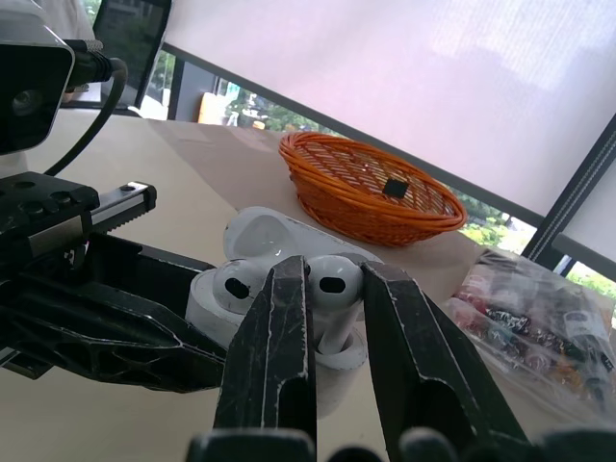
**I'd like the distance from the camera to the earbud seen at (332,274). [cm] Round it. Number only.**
9

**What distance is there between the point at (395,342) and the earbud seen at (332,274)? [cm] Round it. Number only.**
3

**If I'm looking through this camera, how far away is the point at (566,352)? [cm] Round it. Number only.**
33

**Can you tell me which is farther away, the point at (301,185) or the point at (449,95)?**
point at (449,95)

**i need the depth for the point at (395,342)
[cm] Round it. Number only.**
7

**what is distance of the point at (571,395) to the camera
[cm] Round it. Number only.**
31

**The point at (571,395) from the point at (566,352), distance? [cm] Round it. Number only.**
4

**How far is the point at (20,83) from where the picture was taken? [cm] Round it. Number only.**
11

